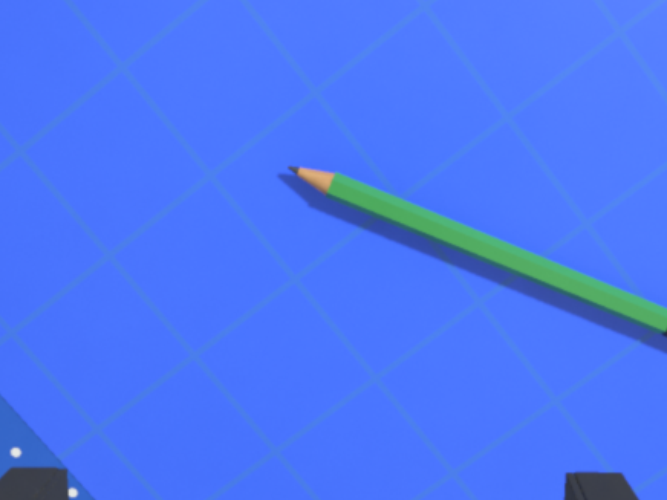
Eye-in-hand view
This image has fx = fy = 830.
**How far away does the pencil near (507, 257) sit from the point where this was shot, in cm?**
22.6 centimeters

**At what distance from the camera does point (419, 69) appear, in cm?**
22.4 centimeters

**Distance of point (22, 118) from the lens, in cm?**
23.6 centimeters

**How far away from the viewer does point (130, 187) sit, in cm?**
23.8 centimeters

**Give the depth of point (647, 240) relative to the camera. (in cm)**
22.9 centimeters

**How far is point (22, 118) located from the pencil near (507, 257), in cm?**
14.0 centimeters

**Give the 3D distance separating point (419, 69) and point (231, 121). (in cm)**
5.4 centimeters

